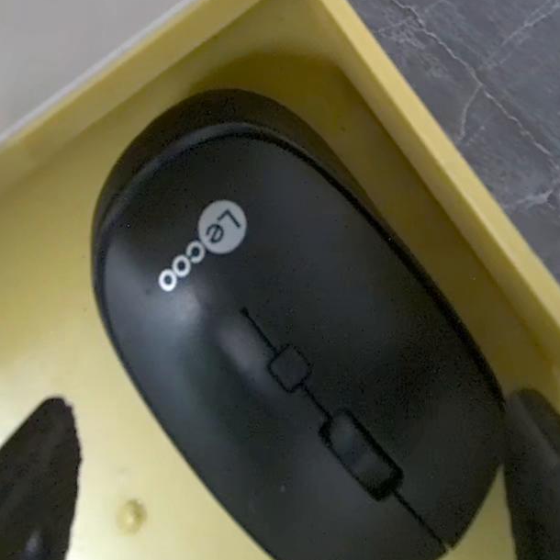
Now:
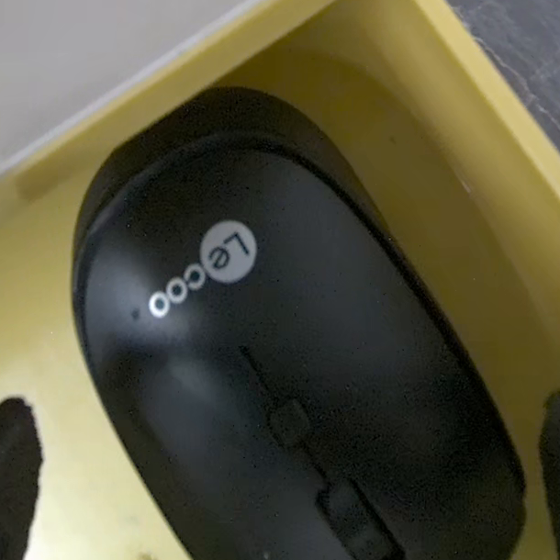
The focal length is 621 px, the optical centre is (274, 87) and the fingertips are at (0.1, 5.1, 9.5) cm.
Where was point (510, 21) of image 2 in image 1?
[461, 17]
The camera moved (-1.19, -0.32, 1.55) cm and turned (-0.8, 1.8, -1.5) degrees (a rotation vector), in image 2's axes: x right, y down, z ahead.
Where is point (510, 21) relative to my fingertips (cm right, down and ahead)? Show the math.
In image 1: (461, 17)
Lens distortion: small
Corrected for the turn = (461, 17) rotated by (0.8, -1.8, 1.5) degrees = (442, 14)
Shift in x = 442 - 510 = -68 px
Pixels from centre = 442 - 274 = 168 px
Depth = (focal length × move right - pixels from centre × move ahead) / shift = (621 × (-1.19) - 168 × 1.55) / (-68) = (-738.99 - 260.4) / (-68) = -999.39 / (-68) = 14.7 cm
Right of the camera ≈ 5.6 cm
Down from the camera ≈ -1.4 cm
From the fingertips = (right, down, depth) - fingertips = (5.6, -1.4, 14.7) - (0.1, 5.1, 9.5) = (5.5, -6.5, 5.2) cm
Would the fingertips close on that exact spot? no
